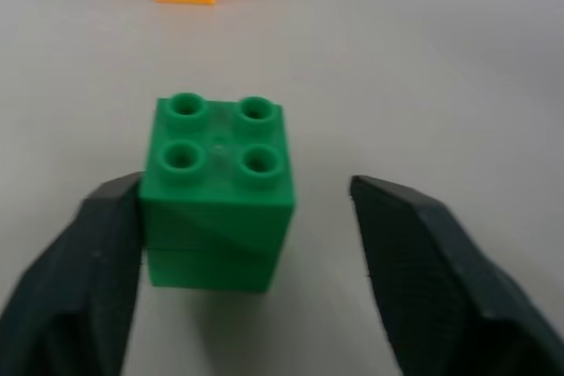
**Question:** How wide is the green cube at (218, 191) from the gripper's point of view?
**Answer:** 3.1 centimeters.

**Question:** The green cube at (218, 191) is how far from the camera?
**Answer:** 8.2 centimeters.

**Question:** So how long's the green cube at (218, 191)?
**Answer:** 4.6 centimeters.

